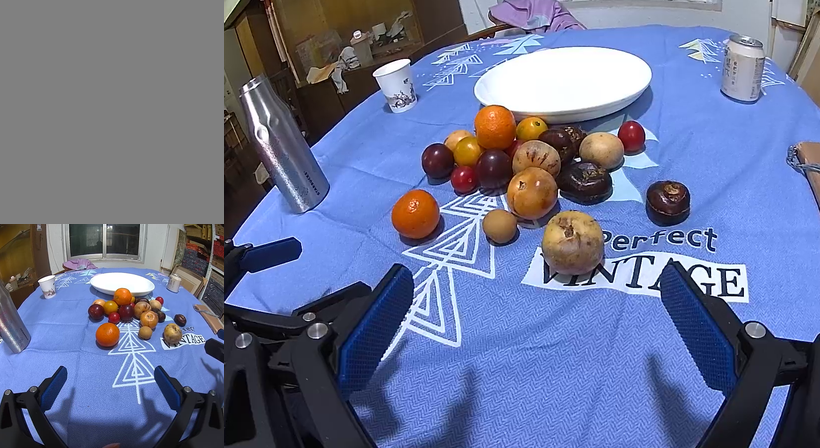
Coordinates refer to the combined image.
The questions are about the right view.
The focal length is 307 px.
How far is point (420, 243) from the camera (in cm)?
26.3
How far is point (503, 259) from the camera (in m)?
0.235
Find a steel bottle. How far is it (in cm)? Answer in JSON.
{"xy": [282, 149], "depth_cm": 28.9}
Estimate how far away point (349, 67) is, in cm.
129.2
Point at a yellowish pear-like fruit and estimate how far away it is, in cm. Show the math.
Location: (573, 241)
Edge pixels: (572, 211), (572, 275)
Size in the image = 275 - 211 = 64 px
Actual size ≈ 4.4 cm
Distance from the camera = focal length · actual size / size in the image = 307 · 4.4 / 64 = 21.1 cm
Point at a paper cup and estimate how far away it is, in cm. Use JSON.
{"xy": [395, 85], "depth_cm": 47.8}
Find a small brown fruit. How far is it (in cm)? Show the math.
Location: (499, 225)
Edge pixels: (482, 227), (517, 227)
Size in the image = 517 - 482 = 35 px
Actual size ≈ 2.9 cm
Distance from the camera = focal length · actual size / size in the image = 307 · 2.9 / 35 = 25.4 cm
